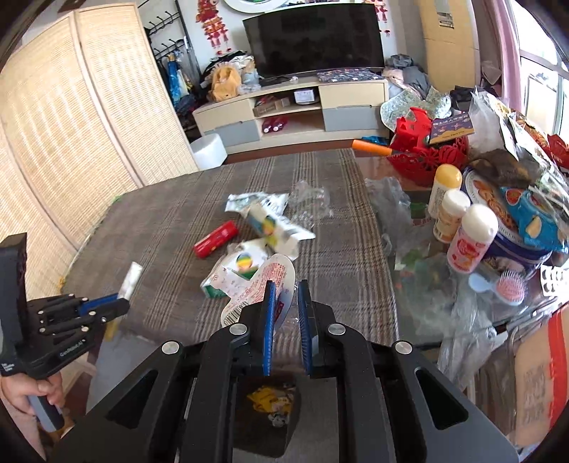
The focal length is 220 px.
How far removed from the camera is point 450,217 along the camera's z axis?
27.2cm

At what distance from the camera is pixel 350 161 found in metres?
0.524

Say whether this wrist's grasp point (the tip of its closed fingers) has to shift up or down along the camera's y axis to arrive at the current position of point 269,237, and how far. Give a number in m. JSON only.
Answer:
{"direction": "up", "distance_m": 0.032}

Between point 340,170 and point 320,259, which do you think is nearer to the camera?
point 320,259

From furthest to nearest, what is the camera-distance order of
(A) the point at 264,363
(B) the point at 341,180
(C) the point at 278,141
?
(C) the point at 278,141, (B) the point at 341,180, (A) the point at 264,363

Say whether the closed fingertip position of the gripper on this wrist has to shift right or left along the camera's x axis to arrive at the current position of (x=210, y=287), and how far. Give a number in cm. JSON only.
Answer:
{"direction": "left", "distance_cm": 10.7}

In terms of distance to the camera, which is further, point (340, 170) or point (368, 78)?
point (368, 78)

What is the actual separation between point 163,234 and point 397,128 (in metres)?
0.611

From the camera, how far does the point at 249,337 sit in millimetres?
74

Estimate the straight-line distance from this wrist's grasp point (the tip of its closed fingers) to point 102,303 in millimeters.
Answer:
202

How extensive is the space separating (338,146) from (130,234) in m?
1.378

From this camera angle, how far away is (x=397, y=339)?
22.7 cm

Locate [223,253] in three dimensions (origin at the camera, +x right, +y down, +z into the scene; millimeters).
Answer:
(-114, 35, 403)

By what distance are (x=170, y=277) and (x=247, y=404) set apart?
16.75 inches

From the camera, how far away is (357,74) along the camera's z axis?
1.193 meters

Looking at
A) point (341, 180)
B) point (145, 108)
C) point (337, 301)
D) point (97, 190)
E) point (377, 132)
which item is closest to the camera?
point (337, 301)

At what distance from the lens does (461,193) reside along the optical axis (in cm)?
26.4

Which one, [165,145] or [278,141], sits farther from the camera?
[278,141]

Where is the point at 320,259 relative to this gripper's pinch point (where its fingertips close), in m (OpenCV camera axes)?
(0.057, 0.004, 0.217)

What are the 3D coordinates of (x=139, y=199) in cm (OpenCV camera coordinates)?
(-54.6, -13.3, 69.3)

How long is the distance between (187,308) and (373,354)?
1.124 feet

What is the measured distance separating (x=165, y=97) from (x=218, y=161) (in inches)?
24.80

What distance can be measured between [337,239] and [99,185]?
103.2 centimetres

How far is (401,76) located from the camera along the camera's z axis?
1.154m

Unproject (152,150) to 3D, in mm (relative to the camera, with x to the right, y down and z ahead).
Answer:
(-711, -453, 966)

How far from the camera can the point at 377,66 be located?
4.198ft

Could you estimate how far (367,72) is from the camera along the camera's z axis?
1.221m
